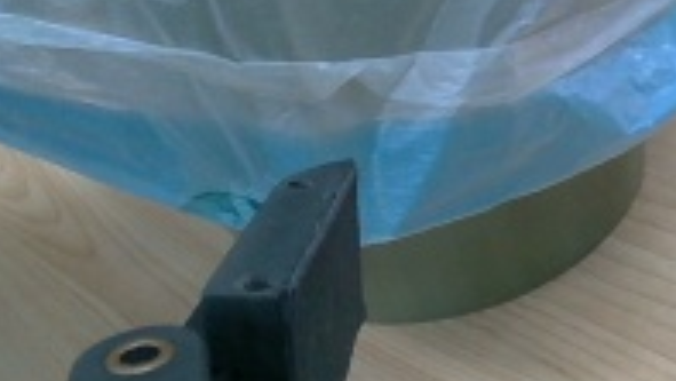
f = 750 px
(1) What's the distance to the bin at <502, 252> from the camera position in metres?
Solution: Roughly 0.224 m.
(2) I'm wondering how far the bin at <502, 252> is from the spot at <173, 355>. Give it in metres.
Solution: Roughly 0.166 m.
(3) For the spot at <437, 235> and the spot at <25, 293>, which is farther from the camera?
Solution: The spot at <25, 293>.
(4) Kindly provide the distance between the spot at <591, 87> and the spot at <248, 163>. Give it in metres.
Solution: Roughly 0.086 m.
